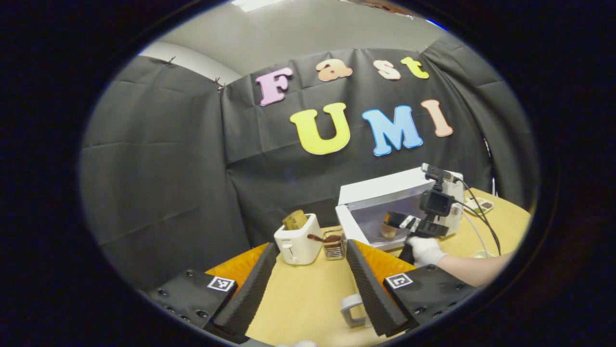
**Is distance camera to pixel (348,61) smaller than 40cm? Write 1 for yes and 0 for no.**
0

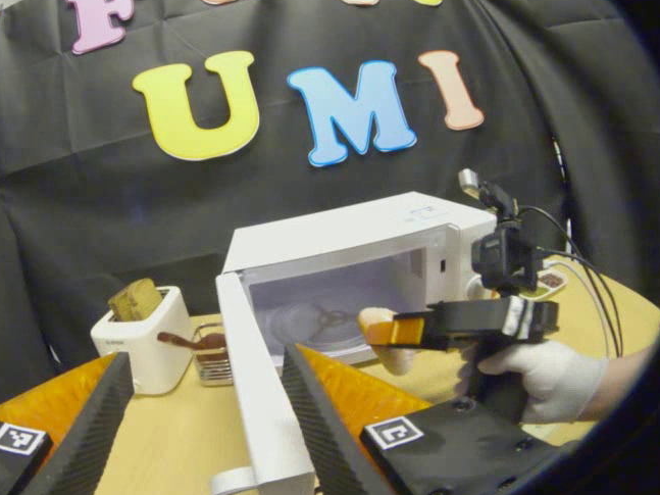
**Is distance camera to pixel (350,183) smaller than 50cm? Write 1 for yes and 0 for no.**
0

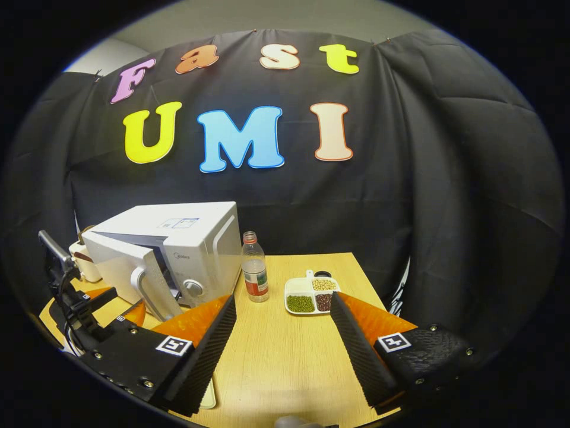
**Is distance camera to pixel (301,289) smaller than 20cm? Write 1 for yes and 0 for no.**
0

